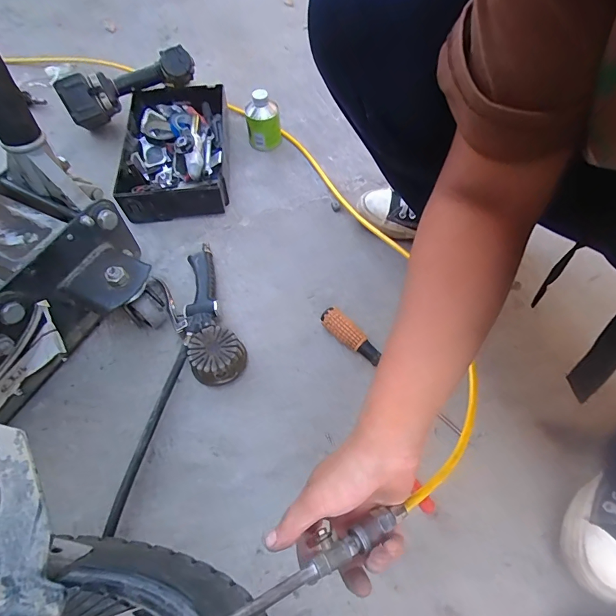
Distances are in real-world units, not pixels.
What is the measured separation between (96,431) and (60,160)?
0.350 metres

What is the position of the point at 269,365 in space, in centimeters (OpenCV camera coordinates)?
(-5.3, 8.1, 54.3)

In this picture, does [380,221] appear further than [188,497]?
Yes

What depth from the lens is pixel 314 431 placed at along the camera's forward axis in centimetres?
49.4

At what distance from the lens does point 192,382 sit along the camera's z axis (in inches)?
20.64

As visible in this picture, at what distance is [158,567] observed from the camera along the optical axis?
340 millimetres

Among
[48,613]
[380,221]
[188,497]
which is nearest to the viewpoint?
[48,613]

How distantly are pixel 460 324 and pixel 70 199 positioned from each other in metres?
0.479

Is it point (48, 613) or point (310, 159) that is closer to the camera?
point (48, 613)

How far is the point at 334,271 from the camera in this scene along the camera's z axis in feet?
2.034

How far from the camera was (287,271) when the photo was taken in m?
0.623

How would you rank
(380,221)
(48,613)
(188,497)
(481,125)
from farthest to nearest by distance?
(380,221)
(188,497)
(481,125)
(48,613)

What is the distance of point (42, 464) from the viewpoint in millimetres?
460

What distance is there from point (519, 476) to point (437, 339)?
10.83 inches

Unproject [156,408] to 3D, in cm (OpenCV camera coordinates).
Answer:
(-18.8, 12.5, 48.1)

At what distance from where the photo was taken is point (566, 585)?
0.407 metres

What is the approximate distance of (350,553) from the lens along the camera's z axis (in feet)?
0.970

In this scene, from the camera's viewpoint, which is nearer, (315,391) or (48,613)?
(48,613)

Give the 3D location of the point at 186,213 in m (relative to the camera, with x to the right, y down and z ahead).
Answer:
(-0.205, -0.160, 0.656)

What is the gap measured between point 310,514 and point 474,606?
0.257m

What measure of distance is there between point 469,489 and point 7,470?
449mm

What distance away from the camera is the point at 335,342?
0.556m

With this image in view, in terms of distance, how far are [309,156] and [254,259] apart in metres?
0.257
